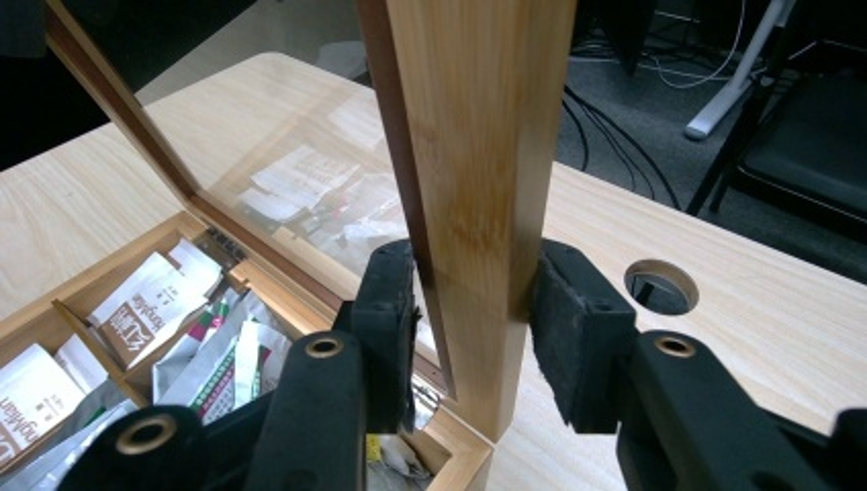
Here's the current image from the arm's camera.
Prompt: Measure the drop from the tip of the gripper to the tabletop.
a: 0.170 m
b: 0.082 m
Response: a

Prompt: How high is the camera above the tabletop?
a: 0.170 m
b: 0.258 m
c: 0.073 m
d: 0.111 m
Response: b

